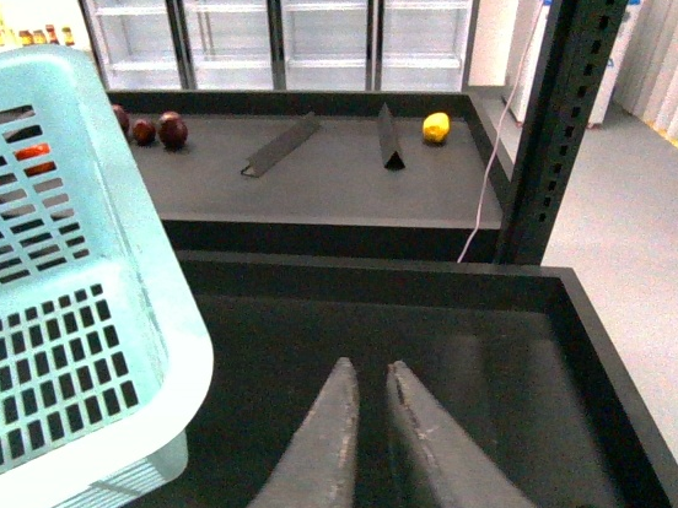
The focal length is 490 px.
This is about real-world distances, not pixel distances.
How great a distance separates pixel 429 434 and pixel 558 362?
26.31 inches

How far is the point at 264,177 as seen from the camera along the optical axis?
110.3cm

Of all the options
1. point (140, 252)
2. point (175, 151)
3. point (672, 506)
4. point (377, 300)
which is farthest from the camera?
point (175, 151)

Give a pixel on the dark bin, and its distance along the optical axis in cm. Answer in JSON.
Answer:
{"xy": [575, 338], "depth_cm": 64.9}

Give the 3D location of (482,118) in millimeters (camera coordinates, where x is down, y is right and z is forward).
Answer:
(-339, 357, 1236)

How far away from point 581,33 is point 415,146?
27.27 inches

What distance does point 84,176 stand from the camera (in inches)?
14.34

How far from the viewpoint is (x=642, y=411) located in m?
0.517

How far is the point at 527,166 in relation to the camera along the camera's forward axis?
0.691 m

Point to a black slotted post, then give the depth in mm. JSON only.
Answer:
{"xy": [563, 104], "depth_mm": 606}

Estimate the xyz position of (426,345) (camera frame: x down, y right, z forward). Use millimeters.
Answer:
(130, 124, 690)

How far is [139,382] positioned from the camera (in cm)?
36.7

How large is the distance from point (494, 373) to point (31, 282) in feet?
1.786

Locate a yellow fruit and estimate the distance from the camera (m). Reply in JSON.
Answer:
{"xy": [436, 127], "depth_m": 1.246}

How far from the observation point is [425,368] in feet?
2.151

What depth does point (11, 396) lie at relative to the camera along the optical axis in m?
0.363

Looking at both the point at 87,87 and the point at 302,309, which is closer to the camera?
the point at 87,87

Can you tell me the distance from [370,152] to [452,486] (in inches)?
46.45

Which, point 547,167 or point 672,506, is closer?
point 672,506

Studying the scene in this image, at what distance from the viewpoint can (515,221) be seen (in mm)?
738
